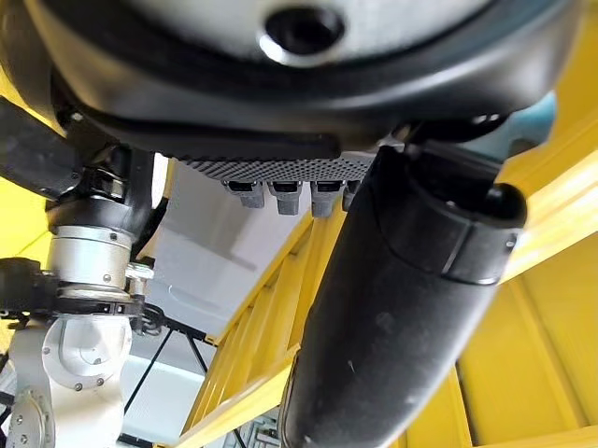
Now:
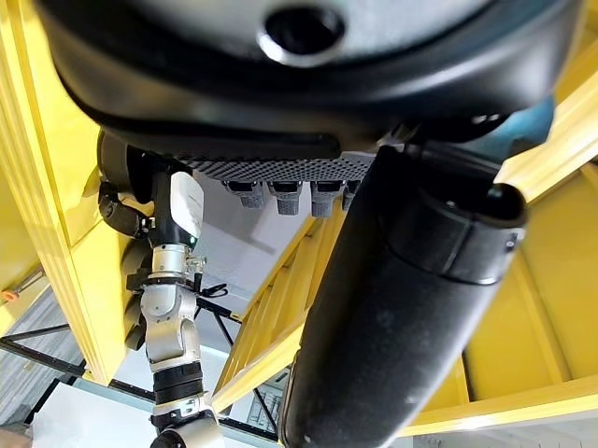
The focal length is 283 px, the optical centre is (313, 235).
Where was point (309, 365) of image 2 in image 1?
on the gripper
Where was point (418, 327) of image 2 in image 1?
on the gripper
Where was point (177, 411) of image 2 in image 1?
out of view
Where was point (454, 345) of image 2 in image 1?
on the gripper
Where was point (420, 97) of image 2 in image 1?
on the gripper
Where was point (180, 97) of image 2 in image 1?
on the gripper
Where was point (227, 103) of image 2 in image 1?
on the gripper
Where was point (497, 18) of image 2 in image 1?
on the gripper
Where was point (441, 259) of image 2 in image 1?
on the gripper
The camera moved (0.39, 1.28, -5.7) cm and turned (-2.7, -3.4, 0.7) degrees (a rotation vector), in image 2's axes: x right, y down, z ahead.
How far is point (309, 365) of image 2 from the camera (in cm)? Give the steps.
Same point in image 1: it moves with the camera, so can't triangulate
Depth by eye ~ 8.4 cm
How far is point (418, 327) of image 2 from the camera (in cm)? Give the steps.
Same point in image 1: it moves with the camera, so can't triangulate
Depth by eye ~ 6.5 cm
